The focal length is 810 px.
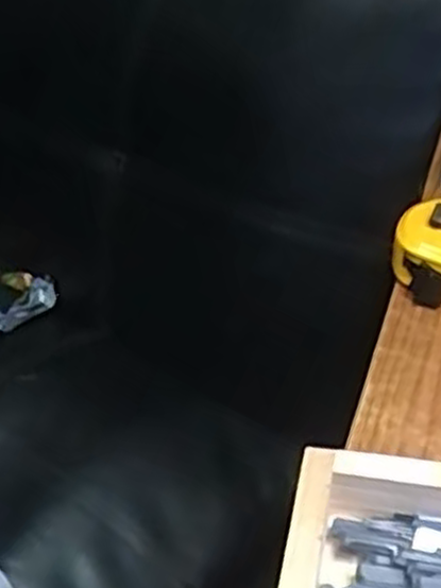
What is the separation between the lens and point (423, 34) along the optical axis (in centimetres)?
73.8

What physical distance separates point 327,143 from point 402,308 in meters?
0.47

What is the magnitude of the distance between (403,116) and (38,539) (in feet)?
1.73

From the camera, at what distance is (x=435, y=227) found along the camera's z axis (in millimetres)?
438

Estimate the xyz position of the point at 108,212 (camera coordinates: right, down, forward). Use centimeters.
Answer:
(-14.5, -10.3, 107.5)

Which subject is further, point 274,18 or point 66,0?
point 66,0

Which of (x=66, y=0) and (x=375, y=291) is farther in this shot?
(x=66, y=0)

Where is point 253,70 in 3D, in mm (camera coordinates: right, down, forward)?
(36, -237, 899)

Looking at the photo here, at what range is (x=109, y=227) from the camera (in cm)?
108.5

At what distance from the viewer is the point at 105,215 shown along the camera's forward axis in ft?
3.55

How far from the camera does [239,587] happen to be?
697 mm

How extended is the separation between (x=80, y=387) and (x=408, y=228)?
58.2 centimetres

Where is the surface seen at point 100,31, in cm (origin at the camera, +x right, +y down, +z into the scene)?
(-14.6, -31.6, 102.5)

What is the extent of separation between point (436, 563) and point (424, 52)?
1.868 ft

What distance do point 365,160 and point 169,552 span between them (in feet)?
1.45

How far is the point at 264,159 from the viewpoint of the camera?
36.94 inches

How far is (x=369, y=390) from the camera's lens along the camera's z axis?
378 mm

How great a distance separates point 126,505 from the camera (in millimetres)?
774

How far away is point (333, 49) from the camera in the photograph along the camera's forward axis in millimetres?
818

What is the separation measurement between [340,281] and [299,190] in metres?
0.14

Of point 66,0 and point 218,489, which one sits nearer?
point 218,489
